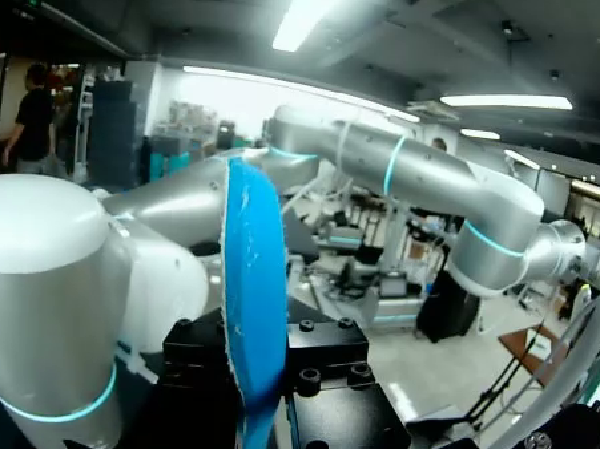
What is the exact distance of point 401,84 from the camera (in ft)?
15.728

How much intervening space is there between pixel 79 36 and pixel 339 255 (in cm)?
510.5

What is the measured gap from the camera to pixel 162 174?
171.6 centimetres

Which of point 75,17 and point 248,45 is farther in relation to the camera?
point 248,45

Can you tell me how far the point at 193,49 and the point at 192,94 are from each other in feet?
2.912

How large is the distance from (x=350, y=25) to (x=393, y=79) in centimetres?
229.0

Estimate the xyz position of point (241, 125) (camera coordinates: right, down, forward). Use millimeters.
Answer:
(-1053, -1813, 4854)

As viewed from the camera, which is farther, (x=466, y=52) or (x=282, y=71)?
(x=282, y=71)

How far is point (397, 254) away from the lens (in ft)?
7.107

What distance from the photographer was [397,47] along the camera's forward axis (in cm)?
313.9

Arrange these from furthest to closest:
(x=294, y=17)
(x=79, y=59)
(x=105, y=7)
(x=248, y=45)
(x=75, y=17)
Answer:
(x=248, y=45)
(x=79, y=59)
(x=105, y=7)
(x=75, y=17)
(x=294, y=17)

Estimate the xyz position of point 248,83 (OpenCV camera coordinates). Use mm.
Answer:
(-905, -2584, 4620)

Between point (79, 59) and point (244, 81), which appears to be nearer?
point (79, 59)

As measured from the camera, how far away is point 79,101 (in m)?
2.559

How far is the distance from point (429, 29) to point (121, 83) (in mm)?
3087

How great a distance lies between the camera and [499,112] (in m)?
4.021

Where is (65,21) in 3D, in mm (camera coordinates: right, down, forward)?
(-2945, -2566, 1912)

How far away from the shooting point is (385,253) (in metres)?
2.198

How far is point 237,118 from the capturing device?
480.3 centimetres

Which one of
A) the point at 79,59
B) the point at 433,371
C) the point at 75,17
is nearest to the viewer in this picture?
the point at 433,371

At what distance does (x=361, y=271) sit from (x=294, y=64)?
393.7cm

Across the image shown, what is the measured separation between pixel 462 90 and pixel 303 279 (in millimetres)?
4023

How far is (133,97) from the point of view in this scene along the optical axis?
1.357 metres
